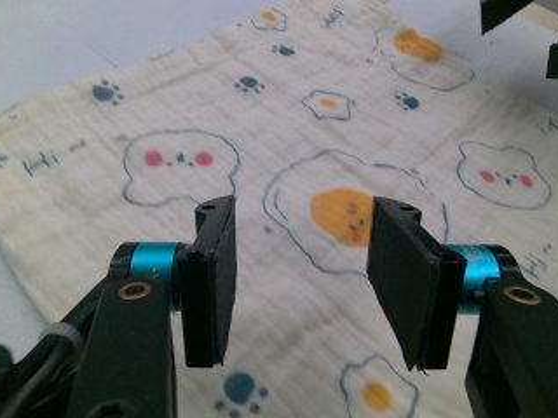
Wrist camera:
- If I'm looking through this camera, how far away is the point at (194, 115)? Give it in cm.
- 20.5 cm
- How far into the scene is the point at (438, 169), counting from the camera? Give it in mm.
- 220 mm
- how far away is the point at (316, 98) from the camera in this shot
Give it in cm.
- 23.6 cm
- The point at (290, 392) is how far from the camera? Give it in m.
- 0.134 m
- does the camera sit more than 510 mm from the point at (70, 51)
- no
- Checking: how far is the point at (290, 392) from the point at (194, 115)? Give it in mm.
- 145 mm
